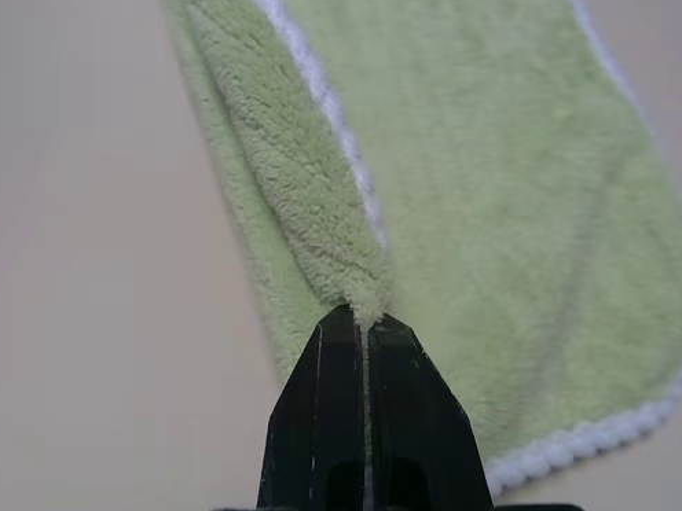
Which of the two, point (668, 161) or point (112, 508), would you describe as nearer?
point (112, 508)

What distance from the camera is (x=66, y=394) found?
14.1 cm

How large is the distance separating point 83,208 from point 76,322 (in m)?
0.04

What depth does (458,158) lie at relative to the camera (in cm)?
18.5

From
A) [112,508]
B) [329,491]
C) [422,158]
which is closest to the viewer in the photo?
[329,491]

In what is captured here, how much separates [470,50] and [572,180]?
6.6 cm

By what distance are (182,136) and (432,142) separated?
0.09 m

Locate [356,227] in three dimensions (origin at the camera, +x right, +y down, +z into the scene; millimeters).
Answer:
(4, -7, 140)

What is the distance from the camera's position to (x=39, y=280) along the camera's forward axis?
152mm

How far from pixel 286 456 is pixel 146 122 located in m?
0.14

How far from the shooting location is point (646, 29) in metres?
0.28

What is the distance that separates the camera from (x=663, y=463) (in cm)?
18.3

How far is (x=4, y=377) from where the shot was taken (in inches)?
5.46

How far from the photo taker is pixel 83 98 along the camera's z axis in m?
0.18

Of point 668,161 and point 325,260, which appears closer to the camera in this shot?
point 325,260

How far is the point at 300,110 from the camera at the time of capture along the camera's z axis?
152 mm

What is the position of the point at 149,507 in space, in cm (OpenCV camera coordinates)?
(-5.0, 6.6, 13.6)

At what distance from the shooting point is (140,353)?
0.497 ft

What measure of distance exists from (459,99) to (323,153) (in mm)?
74

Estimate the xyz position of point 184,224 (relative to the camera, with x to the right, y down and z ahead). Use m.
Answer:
(-0.050, -0.010, 0.172)

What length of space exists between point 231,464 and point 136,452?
26mm

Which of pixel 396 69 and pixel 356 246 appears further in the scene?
pixel 396 69

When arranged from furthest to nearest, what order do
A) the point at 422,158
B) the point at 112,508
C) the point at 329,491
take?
the point at 422,158 > the point at 112,508 > the point at 329,491
